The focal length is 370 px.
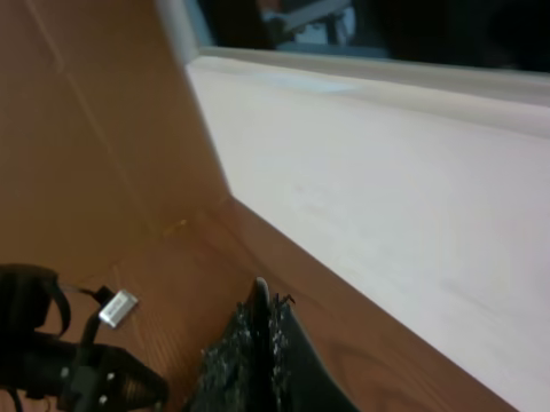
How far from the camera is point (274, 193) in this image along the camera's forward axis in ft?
2.449

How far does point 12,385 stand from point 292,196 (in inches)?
18.89

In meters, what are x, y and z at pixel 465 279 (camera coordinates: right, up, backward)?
(0.206, -0.080, -0.415)

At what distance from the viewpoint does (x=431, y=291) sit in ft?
1.558

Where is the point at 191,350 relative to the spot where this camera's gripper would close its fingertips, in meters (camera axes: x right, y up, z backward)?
(-0.135, -0.211, -0.527)

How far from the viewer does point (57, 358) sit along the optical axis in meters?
0.377

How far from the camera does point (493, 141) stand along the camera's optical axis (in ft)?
1.025

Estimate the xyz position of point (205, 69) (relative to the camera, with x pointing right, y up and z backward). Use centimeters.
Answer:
(-14.1, 27.7, -74.1)

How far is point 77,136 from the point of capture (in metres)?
0.746

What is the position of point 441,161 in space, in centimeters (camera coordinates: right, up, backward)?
(15.8, 4.2, -36.4)

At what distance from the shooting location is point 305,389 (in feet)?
0.199

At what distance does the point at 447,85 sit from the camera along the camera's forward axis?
0.342 m

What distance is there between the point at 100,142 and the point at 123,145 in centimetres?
4.8

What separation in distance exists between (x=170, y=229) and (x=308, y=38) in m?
0.591

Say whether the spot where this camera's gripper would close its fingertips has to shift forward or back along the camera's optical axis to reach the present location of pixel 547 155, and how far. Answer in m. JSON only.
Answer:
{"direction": "forward", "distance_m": 0.188}

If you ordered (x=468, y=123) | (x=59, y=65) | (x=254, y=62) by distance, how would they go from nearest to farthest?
(x=468, y=123)
(x=254, y=62)
(x=59, y=65)

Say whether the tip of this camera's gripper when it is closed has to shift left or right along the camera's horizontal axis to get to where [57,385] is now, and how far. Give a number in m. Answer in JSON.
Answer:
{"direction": "left", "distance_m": 0.217}

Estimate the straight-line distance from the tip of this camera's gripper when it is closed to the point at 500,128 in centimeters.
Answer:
29.5

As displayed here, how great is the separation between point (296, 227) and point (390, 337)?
26.7 centimetres

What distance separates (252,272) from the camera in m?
0.740

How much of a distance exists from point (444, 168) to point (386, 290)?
255 mm

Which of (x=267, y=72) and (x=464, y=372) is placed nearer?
(x=464, y=372)

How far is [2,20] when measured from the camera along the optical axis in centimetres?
62.1

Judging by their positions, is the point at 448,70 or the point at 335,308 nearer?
the point at 448,70

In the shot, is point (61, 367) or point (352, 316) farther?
point (352, 316)

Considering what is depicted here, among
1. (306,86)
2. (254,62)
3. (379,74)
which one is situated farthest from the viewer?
(254,62)

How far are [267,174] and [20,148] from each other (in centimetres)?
49.2
